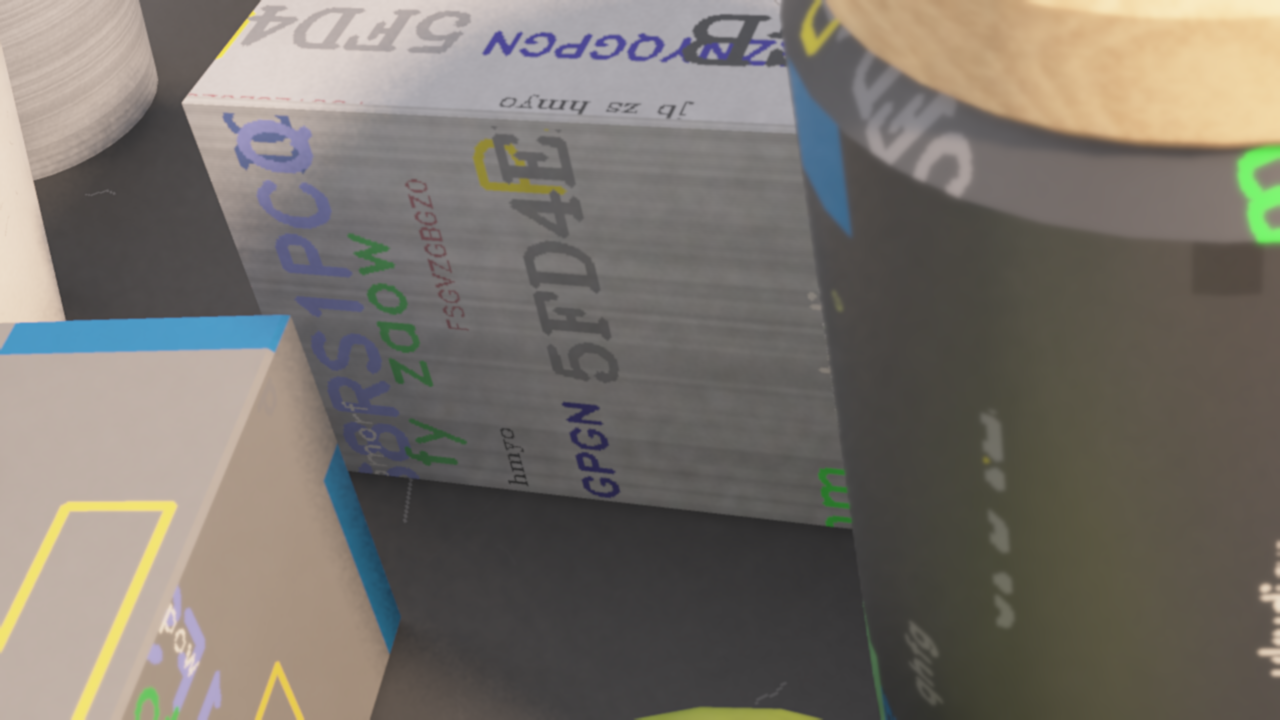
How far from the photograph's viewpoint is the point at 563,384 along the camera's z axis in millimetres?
313

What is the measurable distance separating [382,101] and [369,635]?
0.08m

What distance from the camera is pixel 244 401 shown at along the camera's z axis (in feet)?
0.86

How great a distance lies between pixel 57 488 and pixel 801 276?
0.337 ft

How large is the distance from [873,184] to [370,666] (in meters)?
0.15

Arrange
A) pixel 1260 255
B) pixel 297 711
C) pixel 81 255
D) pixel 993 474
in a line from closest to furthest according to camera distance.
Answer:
pixel 1260 255, pixel 993 474, pixel 297 711, pixel 81 255

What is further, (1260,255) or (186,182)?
(186,182)

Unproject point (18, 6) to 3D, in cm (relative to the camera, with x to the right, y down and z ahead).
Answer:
(-12.2, -6.9, 40.1)

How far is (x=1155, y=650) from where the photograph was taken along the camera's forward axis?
0.622 ft

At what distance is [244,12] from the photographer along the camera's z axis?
1.531ft

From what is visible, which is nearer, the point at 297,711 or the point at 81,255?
the point at 297,711

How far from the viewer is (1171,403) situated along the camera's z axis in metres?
0.17

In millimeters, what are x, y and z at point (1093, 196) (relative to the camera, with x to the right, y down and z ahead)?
(35, -13, 160)

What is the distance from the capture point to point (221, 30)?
462mm

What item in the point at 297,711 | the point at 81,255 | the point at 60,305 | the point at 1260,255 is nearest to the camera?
the point at 1260,255

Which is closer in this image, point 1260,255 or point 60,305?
point 1260,255

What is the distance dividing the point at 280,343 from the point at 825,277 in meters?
0.10

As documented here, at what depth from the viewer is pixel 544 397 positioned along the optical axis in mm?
316

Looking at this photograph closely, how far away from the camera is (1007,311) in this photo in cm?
17.0

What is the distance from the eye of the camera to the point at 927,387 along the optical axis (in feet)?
0.61

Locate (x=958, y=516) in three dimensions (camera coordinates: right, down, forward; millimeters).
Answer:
(30, 15, 193)

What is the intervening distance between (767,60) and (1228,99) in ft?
0.43

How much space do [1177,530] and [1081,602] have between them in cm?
1.5
